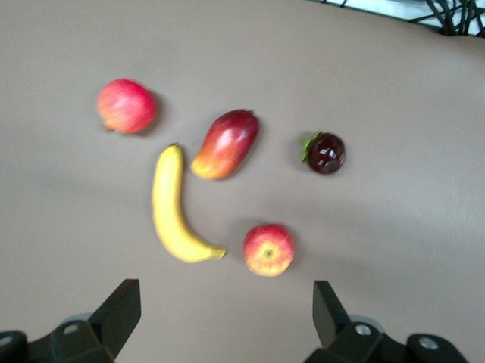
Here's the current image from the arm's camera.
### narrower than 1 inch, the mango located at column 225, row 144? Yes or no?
no

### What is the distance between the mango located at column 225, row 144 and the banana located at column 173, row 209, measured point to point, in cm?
roughly 12.8 centimetres

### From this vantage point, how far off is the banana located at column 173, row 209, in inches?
roughly 17.6 inches

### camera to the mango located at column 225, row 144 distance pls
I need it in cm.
roughly 41.5 centimetres

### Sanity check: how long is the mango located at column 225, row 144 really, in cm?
roughly 11.5 centimetres

